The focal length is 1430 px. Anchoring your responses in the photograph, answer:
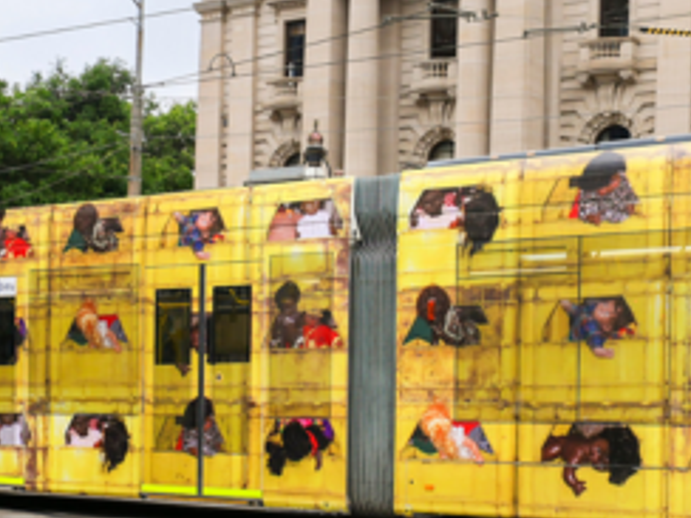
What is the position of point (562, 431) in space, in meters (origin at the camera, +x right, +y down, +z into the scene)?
(1.79, 1.43, 11.98)

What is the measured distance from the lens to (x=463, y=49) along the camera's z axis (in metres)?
37.6

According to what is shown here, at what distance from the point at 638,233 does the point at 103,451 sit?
631 centimetres

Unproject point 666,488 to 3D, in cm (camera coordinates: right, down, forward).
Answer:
(252, 180, 1138)

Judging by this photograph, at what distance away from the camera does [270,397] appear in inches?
537

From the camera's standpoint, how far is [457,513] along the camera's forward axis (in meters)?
12.6

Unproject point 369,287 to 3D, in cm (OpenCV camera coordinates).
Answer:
(22, 26, 1322)

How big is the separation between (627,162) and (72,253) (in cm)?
636

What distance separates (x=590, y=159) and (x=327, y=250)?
275 centimetres

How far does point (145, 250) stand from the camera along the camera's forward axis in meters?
14.7

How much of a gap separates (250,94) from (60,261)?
1080 inches

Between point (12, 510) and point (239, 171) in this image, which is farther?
point (239, 171)

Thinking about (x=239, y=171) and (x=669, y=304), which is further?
(x=239, y=171)

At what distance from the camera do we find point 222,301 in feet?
46.2

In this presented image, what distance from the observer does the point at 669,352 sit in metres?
11.4

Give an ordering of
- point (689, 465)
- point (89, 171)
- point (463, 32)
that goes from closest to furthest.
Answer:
point (689, 465) → point (463, 32) → point (89, 171)

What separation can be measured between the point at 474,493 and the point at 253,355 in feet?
8.67

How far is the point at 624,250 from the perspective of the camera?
11727 mm

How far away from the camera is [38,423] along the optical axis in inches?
611

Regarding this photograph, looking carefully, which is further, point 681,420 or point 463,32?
point 463,32

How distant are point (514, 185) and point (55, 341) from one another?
570cm

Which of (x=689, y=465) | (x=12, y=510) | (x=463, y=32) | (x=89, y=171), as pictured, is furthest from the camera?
(x=89, y=171)

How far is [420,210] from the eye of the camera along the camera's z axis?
42.5 ft
